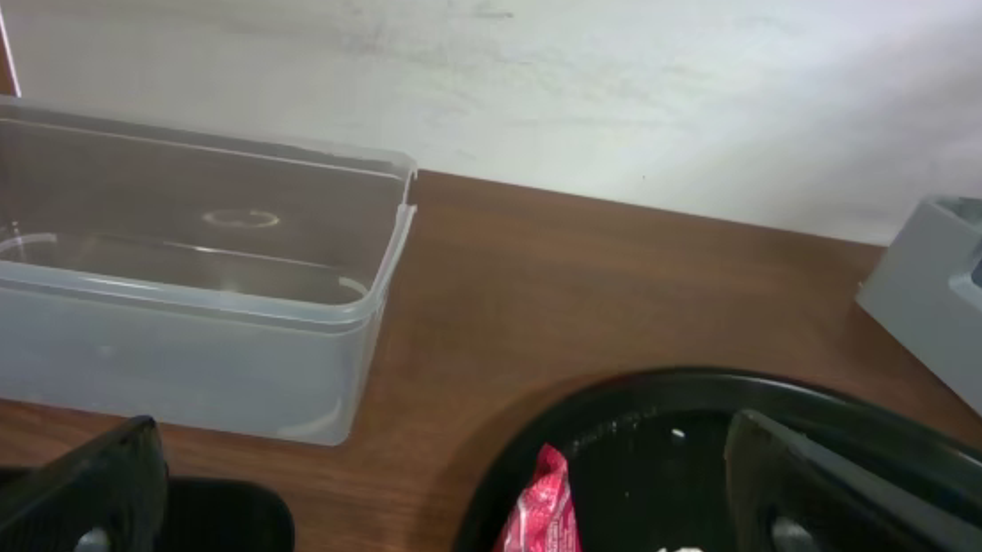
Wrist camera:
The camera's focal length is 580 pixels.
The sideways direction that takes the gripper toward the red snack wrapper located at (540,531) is right.
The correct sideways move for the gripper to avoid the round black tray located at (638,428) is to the left.
